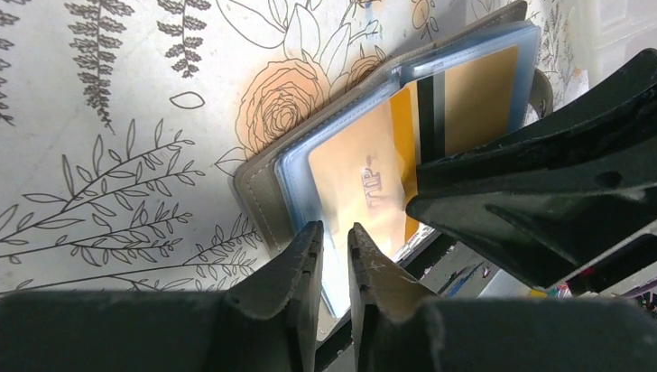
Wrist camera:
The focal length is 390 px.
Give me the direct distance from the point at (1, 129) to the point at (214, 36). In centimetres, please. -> 5.0 cm
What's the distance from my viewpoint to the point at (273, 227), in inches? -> 5.5 in
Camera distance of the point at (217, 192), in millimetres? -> 118 mm
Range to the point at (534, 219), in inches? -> 6.5 in
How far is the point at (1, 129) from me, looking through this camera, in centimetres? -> 7.6 cm
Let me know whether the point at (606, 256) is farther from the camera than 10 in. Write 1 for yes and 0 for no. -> 0
